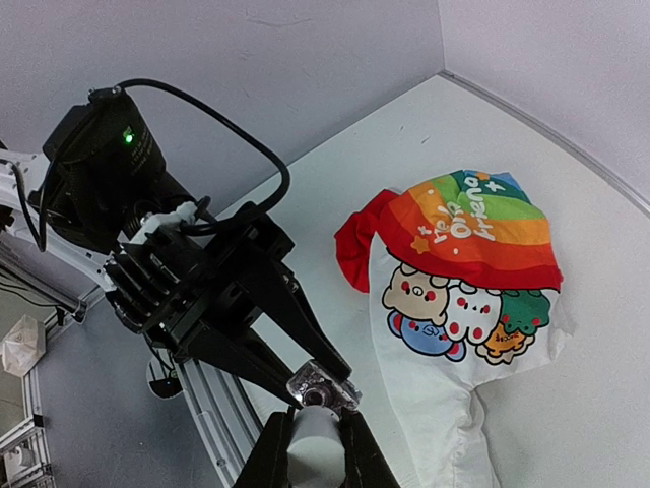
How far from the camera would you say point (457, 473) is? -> 30.7 cm.
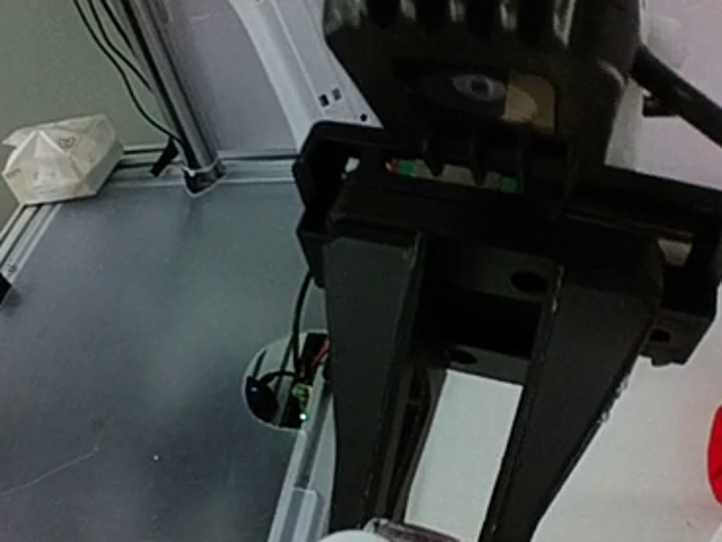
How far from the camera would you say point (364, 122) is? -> 46.5 cm.
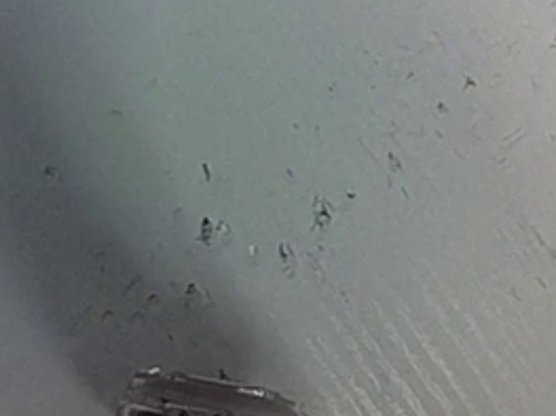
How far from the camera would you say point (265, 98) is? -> 16.6 cm.
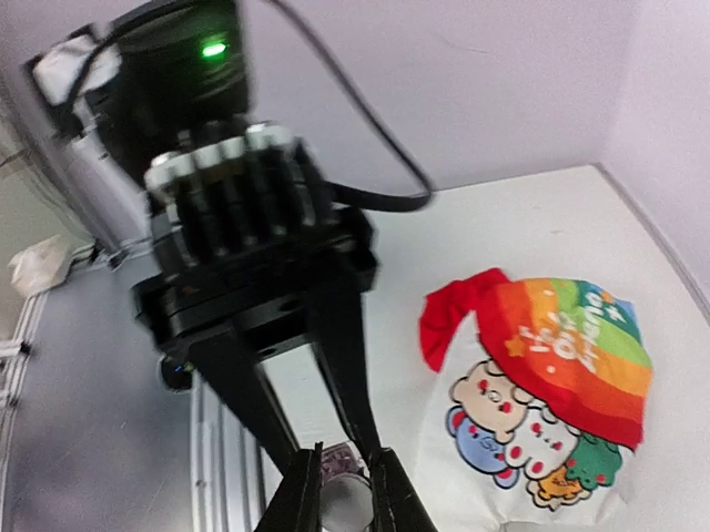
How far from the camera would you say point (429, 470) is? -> 35.8 cm.
